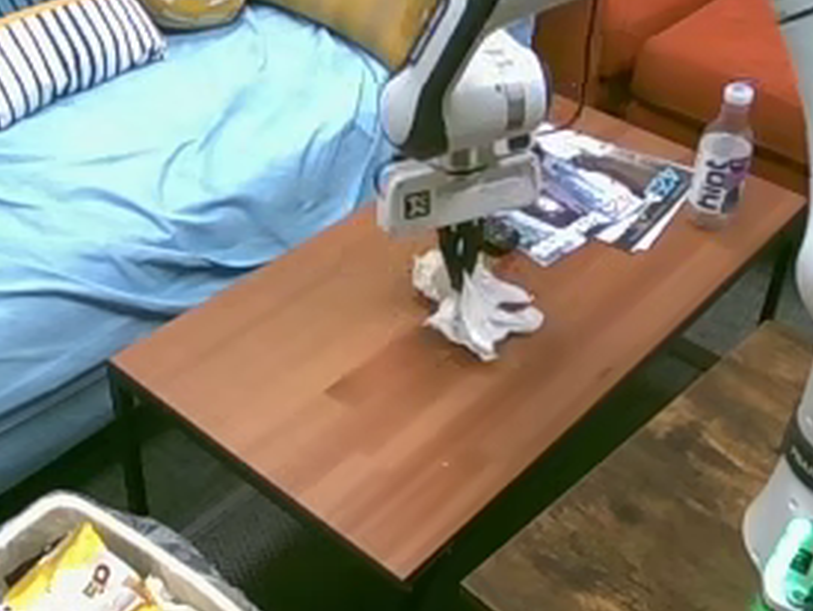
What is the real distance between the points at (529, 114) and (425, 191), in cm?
17.8
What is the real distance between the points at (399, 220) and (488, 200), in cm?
11.3
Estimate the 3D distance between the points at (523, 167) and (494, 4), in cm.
35.6
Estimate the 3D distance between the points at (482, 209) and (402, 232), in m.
0.103
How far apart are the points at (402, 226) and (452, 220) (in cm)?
6.4
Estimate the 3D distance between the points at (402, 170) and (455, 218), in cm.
8.9
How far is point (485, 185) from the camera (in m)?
1.352
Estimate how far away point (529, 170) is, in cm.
136.2
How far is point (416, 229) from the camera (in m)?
1.335
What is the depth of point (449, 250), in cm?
137.8
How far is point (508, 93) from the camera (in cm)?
117.7
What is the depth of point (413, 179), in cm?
130.9
